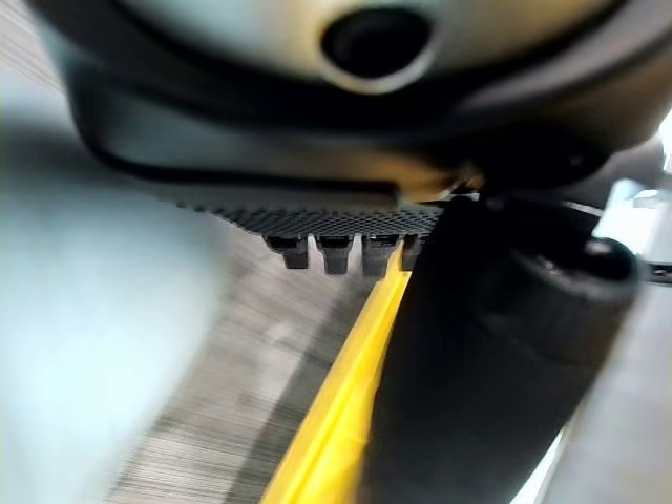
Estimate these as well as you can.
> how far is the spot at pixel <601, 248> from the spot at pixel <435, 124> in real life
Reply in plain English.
Just about 39 millimetres.
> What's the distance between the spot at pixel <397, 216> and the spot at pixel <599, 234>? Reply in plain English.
approx 50 millimetres
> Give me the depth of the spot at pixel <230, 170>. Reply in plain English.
I'd estimate 61 millimetres.
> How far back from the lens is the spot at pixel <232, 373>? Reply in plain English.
That's 523 millimetres.
